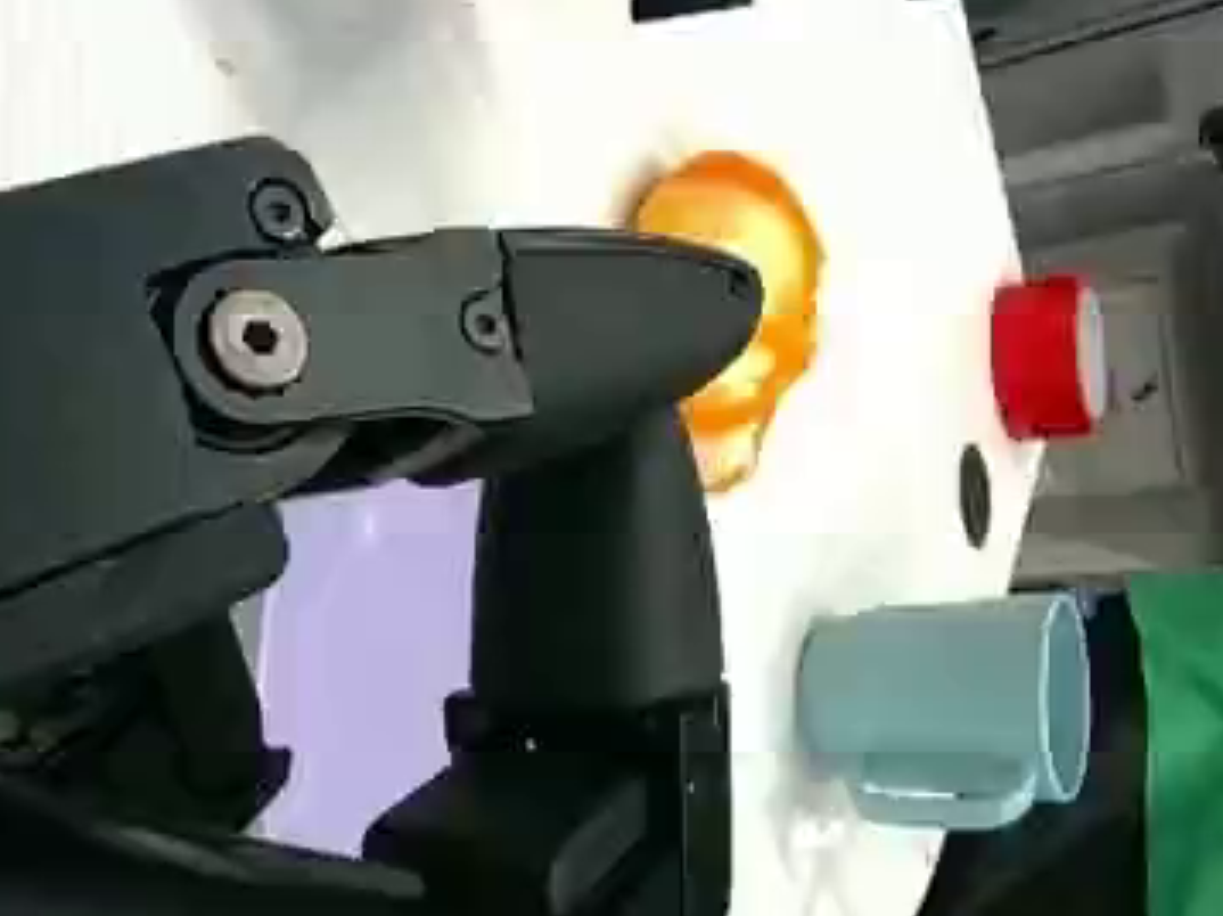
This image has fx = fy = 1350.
the plate at (363, 627) is the destination; in depth from the camera, the mug goes closer
In terms of distance from the viewer, the plate at (363, 627) is, compared with the red button, closer.
Vertical direction in the photo, the plate at (363, 627) to the red button: up.
Taking the plate at (363, 627) as reference, the red button appears on the right side in the photo.
Left/right direction to push the mug to the plate at (363, 627): left.
